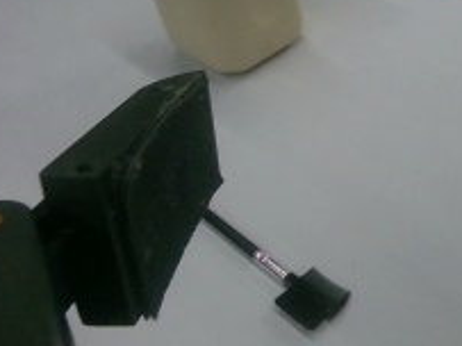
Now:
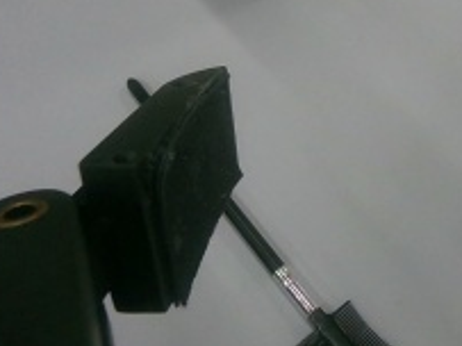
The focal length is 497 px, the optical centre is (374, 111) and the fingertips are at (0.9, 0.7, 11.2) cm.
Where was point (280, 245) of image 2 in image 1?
[257, 239]
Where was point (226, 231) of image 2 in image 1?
[209, 235]
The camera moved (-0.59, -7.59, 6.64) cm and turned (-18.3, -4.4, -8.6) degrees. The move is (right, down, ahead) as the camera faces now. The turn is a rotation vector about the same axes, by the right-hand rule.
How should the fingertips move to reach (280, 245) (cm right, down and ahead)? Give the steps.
Same point in image 1: (257, 239)
Lens distortion: small
Without the rotation = (257, 239) rotated by (18.3, 4.4, 8.6) degrees = (294, 62)
Shift in y = 62 - 245 = -183 px
Pixels from centre = 62 - 111 = -49 px
Depth = (focal length × move down - pixels from centre × move ahead) / shift = (497 × (-7.59) - (-49) × 6.64) / (-183) = (-3772.23 - (-325.36)) / (-183) = -3446.87 / (-183) = 18.8 cm
Right of the camera = (x - centre x) × depth / focal length = (280 - 374) × 18.8 / 497 = -3.6 cm
Down from the camera = (y - centre y) × depth / focal length = (245 - 111) × 18.8 / 497 = 5.1 cm
Offset = (right, down, depth) - fingertips = (-3.6, 5.1, 18.8) - (0.9, 0.7, 11.2) = (-4.5, 4.4, 7.6) cm
Between the fingers? no
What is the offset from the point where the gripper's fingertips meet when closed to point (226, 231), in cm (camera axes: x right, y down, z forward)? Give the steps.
Same point in image 1: (209, 235)
Lens distortion: small
Without the rotation = (209, 235) rotated by (18.3, 4.4, 8.6) degrees = (249, 51)
Shift in y = 51 - 231 = -180 px
Pixels from centre = 51 - 111 = -60 px
Depth = (focal length × move down - pixels from centre × move ahead) / shift = (497 × (-7.59) - (-60) × 6.64) / (-180) = (-3772.23 - (-398.4)) / (-180) = -3373.83 / (-180) = 18.7 cm
Right of the camera = (x - centre x) × depth / focal length = (226 - 374) × 18.7 / 497 = -5.6 cm
Down from the camera = (y - centre y) × depth / focal length = (231 - 111) × 18.7 / 497 = 4.5 cm
Offset = (right, down, depth) - fingertips = (-5.6, 4.5, 18.7) - (0.9, 0.7, 11.2) = (-6.5, 3.8, 7.5) cm
Between the fingers? no
